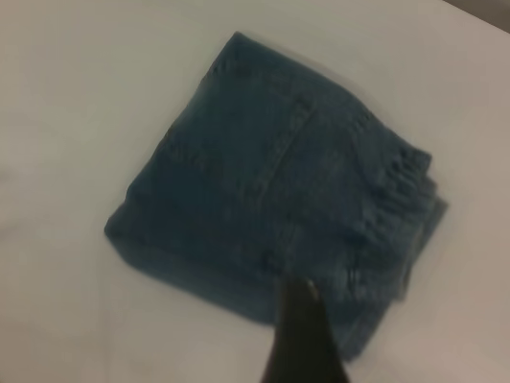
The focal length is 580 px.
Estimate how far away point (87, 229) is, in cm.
57.8
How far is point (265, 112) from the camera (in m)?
0.58
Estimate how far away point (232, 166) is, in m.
0.57
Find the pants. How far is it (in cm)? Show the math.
Position in the image: (269, 202)
Opposite edges: (165, 134), (408, 277)
Span in pixels = sqrt((408 - 165)^2 + (277 - 134)^2) = 282 px
True span ≈ 26.8 cm
Depth = focal length * true span / span in pixels = 580 * 26.8 / 282 = 55.1 cm
